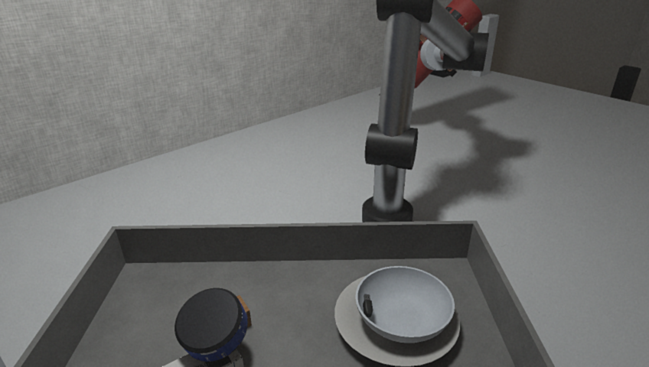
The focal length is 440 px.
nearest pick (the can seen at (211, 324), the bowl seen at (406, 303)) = the can
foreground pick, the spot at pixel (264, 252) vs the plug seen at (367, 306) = the plug seen at (367, 306)
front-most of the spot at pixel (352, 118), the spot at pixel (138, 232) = the spot at pixel (138, 232)
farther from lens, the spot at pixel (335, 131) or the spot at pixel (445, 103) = the spot at pixel (445, 103)
